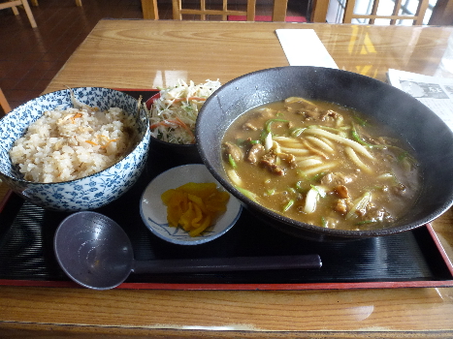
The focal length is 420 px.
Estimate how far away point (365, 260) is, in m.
0.34
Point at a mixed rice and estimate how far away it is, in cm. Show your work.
Pixel: (73, 143)
Edges: (12, 160), (135, 127)
Span in pixels = √((135 − 12)² + (160 − 127)²) = 127 px
Real span ≈ 11.2 cm
Distance from the camera = focal length × real span ÷ span in pixels = 420 × 11.2 ÷ 127 = 37.0 cm
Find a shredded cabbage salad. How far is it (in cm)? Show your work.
Pixel: (178, 110)
Edges: (157, 138), (208, 79)
Span in pixels = √((208 − 157)² + (138 − 79)²) = 78 px
Real span ≈ 8.3 cm
Distance from the camera = focal length × real span ÷ span in pixels = 420 × 8.3 ÷ 78 = 44.7 cm
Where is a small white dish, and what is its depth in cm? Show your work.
Pixel: (160, 209)
Edges: (142, 196), (237, 220)
Span in pixels = √((237 − 142)² + (220 − 196)²) = 98 px
Real span ≈ 8.2 cm
Distance from the camera = focal length × real span ÷ span in pixels = 420 × 8.2 ÷ 98 = 35.1 cm
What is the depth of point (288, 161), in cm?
38.1
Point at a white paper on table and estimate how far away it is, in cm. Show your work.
Pixel: (305, 48)
Edges: (275, 31), (338, 67)
Span in pixels = √((338 − 275)² + (67 − 31)²) = 73 px
Real span ≈ 10.0 cm
Distance from the camera = focal length × real span ÷ span in pixels = 420 × 10.0 ÷ 73 = 57.5 cm
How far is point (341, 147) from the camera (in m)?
0.40
